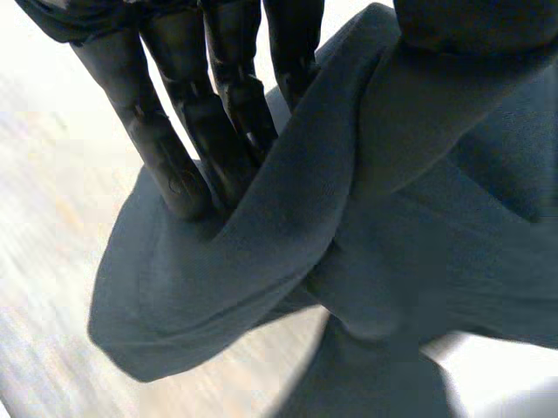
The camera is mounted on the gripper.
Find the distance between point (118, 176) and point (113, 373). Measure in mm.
322 millimeters.

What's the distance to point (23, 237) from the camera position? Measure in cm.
56.5 centimeters.

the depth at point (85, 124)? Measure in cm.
61.2 centimeters.

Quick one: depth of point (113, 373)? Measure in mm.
529 millimeters.

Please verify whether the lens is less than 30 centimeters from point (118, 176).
No.

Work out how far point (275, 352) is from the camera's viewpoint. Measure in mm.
548 millimeters.

